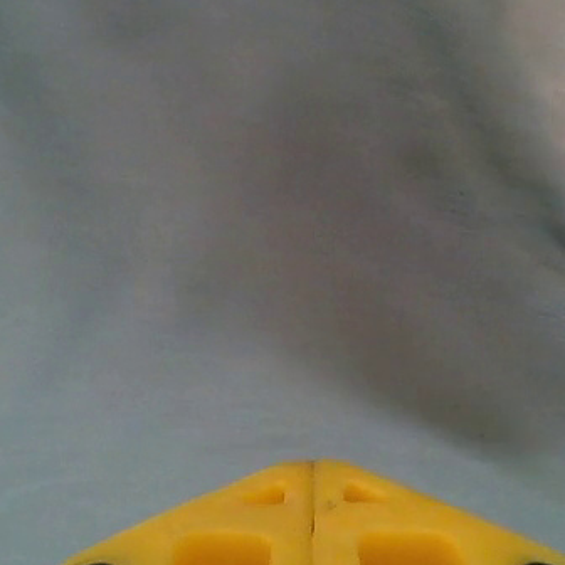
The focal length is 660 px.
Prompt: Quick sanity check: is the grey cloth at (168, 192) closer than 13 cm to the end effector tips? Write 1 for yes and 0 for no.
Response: 1

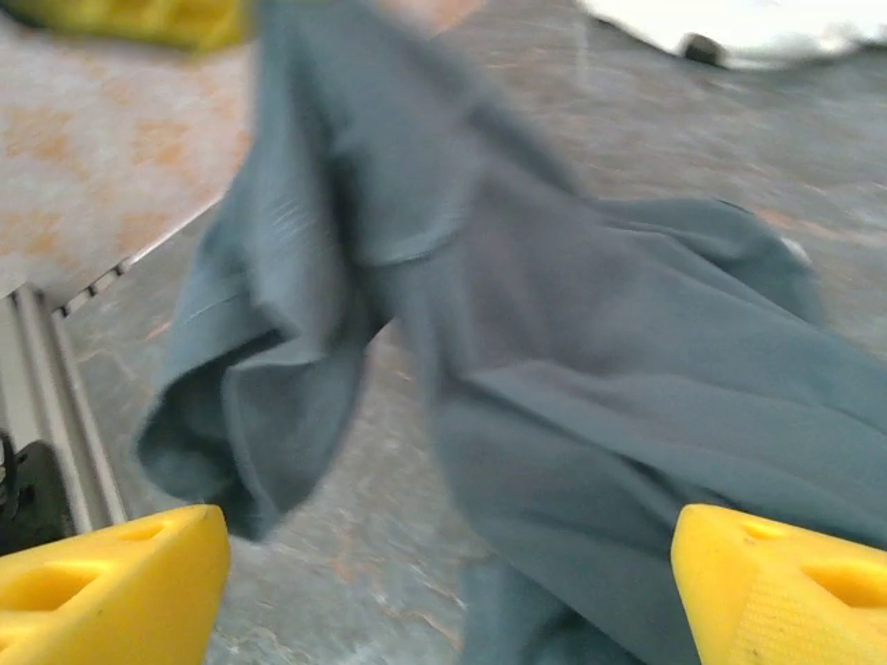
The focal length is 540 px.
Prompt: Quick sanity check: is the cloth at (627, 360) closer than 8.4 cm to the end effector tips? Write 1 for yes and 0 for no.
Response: 0

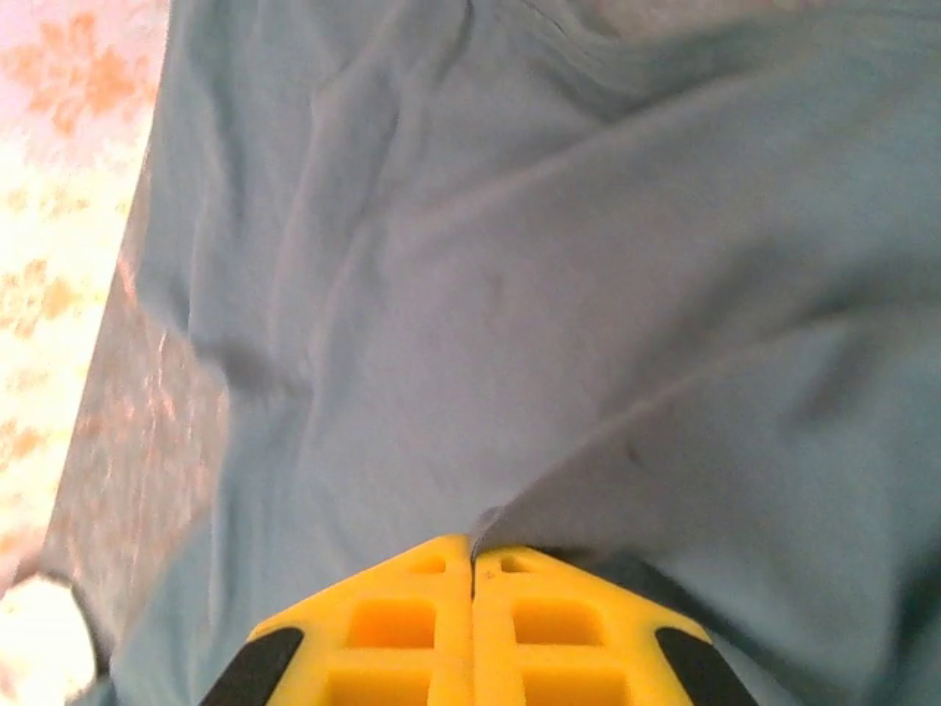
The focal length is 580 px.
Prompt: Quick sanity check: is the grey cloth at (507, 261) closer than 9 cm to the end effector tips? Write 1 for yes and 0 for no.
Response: 0

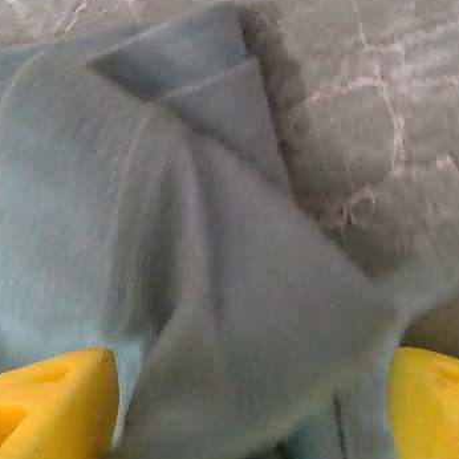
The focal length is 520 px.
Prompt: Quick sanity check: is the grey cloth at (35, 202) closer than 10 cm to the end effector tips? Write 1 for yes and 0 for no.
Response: 1

